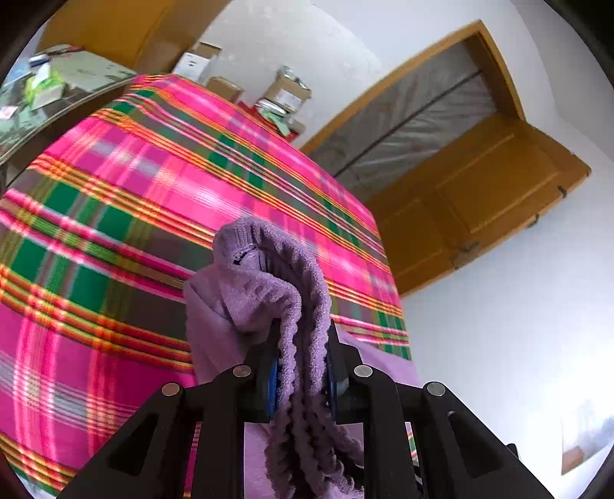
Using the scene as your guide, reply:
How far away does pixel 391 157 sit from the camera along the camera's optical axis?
1692mm

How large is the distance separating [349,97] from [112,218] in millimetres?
1376

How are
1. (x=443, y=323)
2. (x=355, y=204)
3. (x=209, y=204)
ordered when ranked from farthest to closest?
(x=443, y=323) > (x=355, y=204) > (x=209, y=204)

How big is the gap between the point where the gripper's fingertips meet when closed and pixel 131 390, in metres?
0.158

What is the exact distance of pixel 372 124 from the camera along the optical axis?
1.474 metres

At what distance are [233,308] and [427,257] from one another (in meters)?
1.345

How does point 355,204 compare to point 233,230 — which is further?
point 355,204

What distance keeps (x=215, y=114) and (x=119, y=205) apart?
0.334 metres

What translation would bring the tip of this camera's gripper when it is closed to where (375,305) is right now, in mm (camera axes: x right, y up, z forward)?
(148, -55, 357)

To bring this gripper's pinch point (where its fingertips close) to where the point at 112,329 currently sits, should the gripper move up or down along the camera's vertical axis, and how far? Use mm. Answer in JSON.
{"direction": "down", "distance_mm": 21}

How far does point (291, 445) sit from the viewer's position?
77mm

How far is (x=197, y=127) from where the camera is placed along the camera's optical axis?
0.348 m

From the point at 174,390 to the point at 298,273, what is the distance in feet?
0.268

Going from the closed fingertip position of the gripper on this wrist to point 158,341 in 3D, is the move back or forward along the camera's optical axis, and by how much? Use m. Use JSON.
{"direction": "forward", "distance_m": 0.043}

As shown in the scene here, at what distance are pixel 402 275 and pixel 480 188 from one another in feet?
2.520

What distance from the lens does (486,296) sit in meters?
1.054

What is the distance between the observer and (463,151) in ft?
4.427

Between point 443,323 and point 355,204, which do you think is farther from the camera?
point 443,323

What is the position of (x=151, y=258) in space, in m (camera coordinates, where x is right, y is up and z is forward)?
(-0.157, 0.005, 0.203)

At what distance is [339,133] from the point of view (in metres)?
1.547

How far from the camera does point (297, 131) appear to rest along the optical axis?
3.547ft

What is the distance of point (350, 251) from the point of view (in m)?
0.526

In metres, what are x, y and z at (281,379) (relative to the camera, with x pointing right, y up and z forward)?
(-0.010, -0.046, 0.086)

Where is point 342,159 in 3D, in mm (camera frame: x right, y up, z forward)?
(285, 820, 1731)

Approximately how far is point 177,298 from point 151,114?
0.317 meters

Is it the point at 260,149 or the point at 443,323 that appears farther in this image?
the point at 443,323

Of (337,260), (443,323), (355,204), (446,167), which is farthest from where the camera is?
(446,167)
